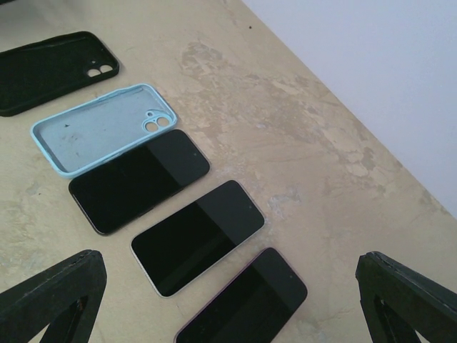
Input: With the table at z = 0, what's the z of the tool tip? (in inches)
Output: I'd estimate 8.3 inches.
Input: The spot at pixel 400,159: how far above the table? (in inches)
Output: Its height is 0.0 inches.
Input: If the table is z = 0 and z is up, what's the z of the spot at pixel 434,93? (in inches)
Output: It's 4.5 inches up.
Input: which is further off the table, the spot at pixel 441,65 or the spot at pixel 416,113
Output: The spot at pixel 441,65 is higher.
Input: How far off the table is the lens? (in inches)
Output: It's 12.0 inches up.
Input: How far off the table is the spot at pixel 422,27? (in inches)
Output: It's 6.4 inches up.
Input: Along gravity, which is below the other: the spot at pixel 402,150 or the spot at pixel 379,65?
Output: The spot at pixel 402,150 is lower.
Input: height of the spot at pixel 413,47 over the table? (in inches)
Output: It's 5.5 inches up.
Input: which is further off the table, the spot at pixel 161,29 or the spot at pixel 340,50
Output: The spot at pixel 340,50 is higher.
